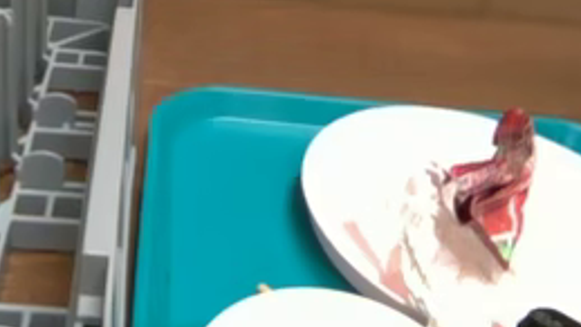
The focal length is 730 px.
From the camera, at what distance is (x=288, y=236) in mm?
373

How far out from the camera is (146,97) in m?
0.46

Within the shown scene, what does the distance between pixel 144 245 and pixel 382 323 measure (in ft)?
0.48

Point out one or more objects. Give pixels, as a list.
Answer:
- rack wall (84,169)

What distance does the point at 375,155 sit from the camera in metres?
0.43

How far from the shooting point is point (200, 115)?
0.43 metres

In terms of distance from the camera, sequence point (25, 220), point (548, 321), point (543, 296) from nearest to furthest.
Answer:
point (548, 321)
point (25, 220)
point (543, 296)

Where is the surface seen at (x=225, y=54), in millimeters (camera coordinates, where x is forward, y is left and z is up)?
(520, 47, 78)

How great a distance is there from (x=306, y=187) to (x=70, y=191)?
11.6 cm

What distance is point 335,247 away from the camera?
34.5 centimetres

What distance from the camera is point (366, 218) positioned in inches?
15.24

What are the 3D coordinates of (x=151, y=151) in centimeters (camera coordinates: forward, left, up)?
(38.4, 7.4, 0.7)

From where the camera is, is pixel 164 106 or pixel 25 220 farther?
pixel 164 106

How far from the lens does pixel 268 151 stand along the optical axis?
427mm

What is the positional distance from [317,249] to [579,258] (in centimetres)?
13.3

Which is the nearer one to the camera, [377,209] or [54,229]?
[54,229]

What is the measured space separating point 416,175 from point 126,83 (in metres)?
0.21

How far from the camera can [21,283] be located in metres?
0.31
